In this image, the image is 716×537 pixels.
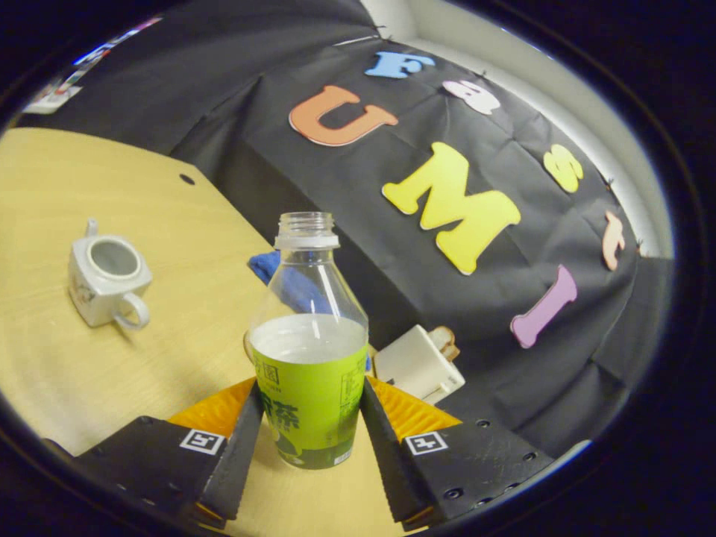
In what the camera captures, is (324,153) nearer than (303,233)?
No

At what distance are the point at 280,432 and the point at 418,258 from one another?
0.608 metres

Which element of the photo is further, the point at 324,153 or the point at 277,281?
the point at 324,153

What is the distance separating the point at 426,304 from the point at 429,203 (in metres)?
0.327

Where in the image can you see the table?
(38,194)

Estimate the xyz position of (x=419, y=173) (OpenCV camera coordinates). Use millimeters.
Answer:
(199, -326, 667)

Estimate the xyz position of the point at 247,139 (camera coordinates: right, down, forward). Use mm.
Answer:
(-385, -561, 708)

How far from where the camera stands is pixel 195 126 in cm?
71.9

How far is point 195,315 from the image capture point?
240 mm

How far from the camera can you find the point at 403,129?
2.231 feet

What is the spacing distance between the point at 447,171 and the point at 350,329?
0.728 m

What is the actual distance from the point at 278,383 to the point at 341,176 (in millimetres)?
699

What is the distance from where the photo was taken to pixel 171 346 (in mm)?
175

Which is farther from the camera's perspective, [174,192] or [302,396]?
[174,192]

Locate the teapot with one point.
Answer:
(107, 279)

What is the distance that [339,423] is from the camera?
106mm

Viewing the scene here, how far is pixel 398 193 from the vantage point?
669 millimetres

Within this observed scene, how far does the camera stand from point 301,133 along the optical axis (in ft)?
2.287

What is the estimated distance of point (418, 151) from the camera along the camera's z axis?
672mm
